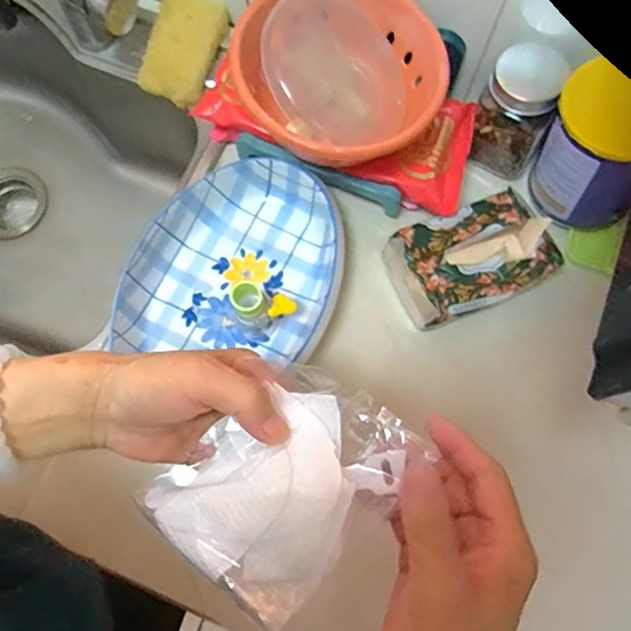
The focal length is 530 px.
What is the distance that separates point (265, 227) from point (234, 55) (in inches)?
6.20

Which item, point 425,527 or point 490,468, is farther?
point 490,468

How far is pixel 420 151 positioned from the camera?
488mm

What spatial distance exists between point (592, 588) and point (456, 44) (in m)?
0.512

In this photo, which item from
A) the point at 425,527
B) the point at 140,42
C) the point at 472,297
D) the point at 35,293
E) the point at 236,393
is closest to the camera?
the point at 425,527

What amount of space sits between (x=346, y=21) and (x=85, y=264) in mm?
550

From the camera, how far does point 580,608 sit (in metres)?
0.462

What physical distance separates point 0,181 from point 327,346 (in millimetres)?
592

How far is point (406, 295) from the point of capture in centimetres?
50.3

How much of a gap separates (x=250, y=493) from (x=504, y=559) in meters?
0.122

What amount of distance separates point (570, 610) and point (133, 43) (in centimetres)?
71.3

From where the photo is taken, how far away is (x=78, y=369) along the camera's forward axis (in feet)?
0.901

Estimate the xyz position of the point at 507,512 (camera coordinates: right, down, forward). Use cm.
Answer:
(9.1, 9.3, 25.1)

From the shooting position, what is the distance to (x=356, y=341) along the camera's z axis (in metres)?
0.503

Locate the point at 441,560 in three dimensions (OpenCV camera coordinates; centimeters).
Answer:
(5.5, 10.7, 23.2)

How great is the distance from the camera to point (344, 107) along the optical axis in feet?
1.592

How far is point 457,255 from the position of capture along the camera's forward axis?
17.84 inches

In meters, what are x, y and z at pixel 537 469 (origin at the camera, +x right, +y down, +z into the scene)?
(0.197, 0.137, 0.473)

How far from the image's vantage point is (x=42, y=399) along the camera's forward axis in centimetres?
27.3

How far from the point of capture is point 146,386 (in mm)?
265

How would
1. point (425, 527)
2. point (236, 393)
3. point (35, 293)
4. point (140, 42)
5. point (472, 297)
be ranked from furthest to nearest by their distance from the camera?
point (35, 293) > point (140, 42) > point (472, 297) > point (236, 393) > point (425, 527)

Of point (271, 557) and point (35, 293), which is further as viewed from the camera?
point (35, 293)
